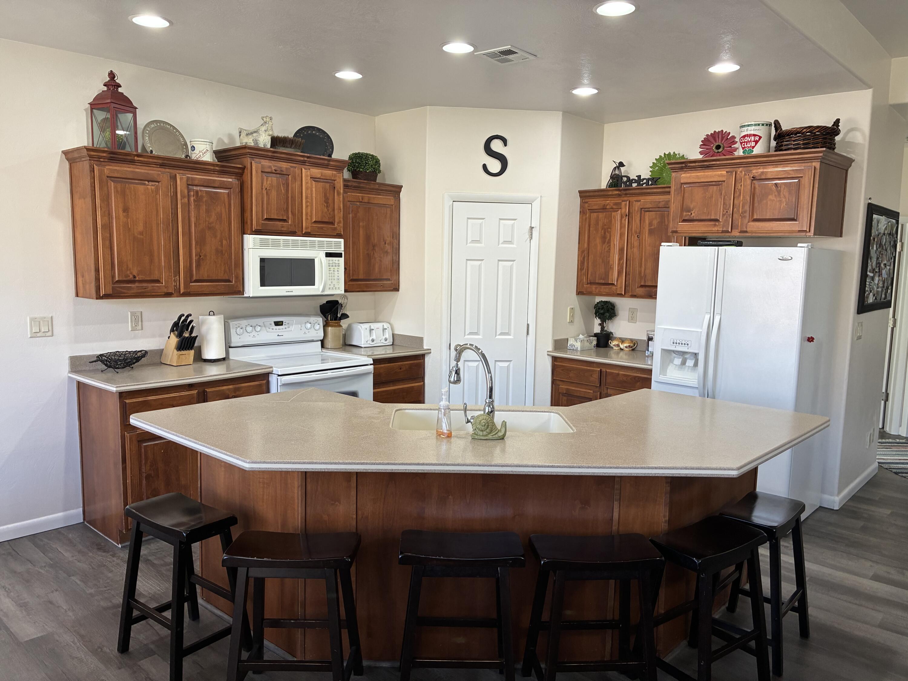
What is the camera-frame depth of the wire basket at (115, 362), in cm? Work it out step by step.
Opposite edges: (89, 362), (147, 354)
Actual size parallel to the image plane ≈ 34.9 cm
Size in pixels = √((147 - 89)² + (362 - 354)²) = 59 px
Focal length ≈ 680 px
Distance = focal length × actual size / size in pixels = 680 × 34.9 / 59 = 402.2 cm
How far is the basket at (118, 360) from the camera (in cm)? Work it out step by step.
Opposite edges: (88, 363), (146, 355)
Actual size parallel to the image plane ≈ 35.1 cm
Size in pixels = √((146 - 88)² + (363 - 355)²) = 59 px
Distance = focal length × actual size / size in pixels = 680 × 35.1 / 59 = 404.5 cm
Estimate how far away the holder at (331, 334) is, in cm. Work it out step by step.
Opposite edges: (333, 320), (333, 348)
Actual size parallel to the image plane ≈ 21.7 cm
Size in pixels = 348 - 320 = 28 px
Distance = focal length × actual size / size in pixels = 680 × 21.7 / 28 = 527.0 cm
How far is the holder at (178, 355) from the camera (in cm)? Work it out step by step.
Opposite edges: (162, 351), (194, 351)
Actual size parallel to the image plane ≈ 20.1 cm
Size in pixels = 194 - 162 = 32 px
Distance = focal length × actual size / size in pixels = 680 × 20.1 / 32 = 427.1 cm
